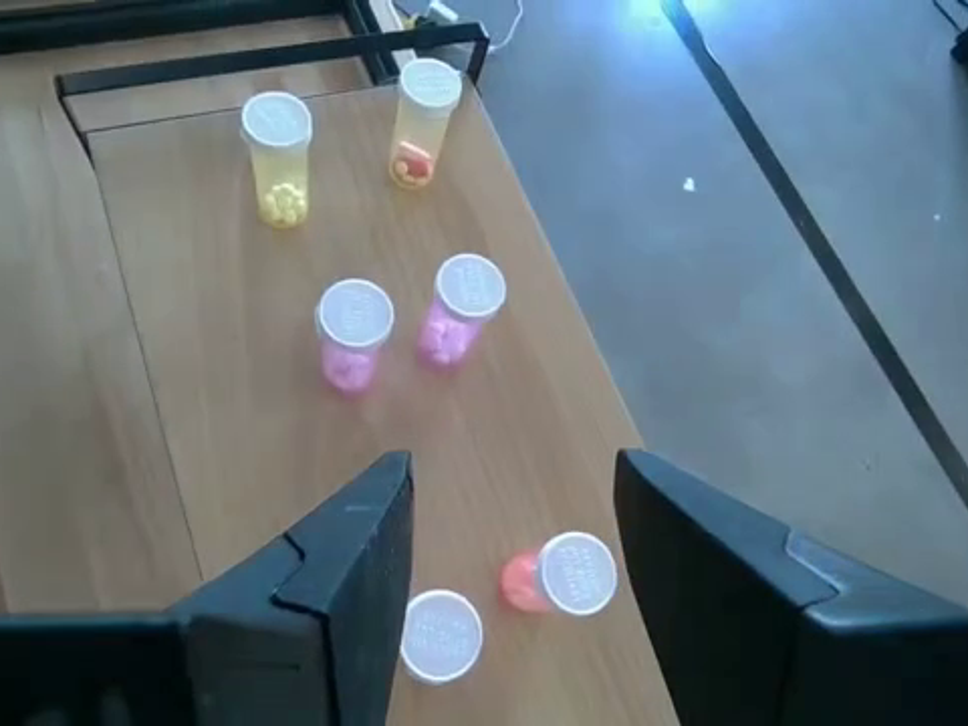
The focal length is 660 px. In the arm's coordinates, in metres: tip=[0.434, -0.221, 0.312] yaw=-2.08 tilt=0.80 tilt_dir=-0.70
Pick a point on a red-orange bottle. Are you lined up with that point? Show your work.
Red-orange bottle: at (555, 577)
Spot straight below the gripper: (377, 605)
Offset right in the image ≈ 0.041 m
Offset up in the image ≈ -0.004 m
Image right, in the arm's axes = (cos(yaw), sin(yaw)) = (cos(-2.08), sin(-2.08)) = (-0.487, -0.873)
Image up, in the arm's axes = (-sin(yaw), cos(yaw)) = (0.873, -0.487)
Move = offset right × image right + offset up × image up = 0.041 × (-0.487, -0.873) + (-0.004) × (0.873, -0.487) = (-0.023, -0.034) m
Goal = tip + move = (0.434, -0.221) + (-0.023, -0.034) = (0.411, -0.255) m
Length of the move = √((-0.023)² + (-0.034)²) = 0.041 m
Lined up (within 0.02 m)? 0.041 ≥ 0.02, so no
